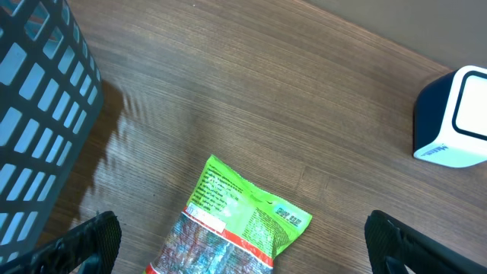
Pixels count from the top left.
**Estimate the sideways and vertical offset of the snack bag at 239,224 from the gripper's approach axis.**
left 0.2 in, then down 5.2 in

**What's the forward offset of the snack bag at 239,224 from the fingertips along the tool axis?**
5.1 in

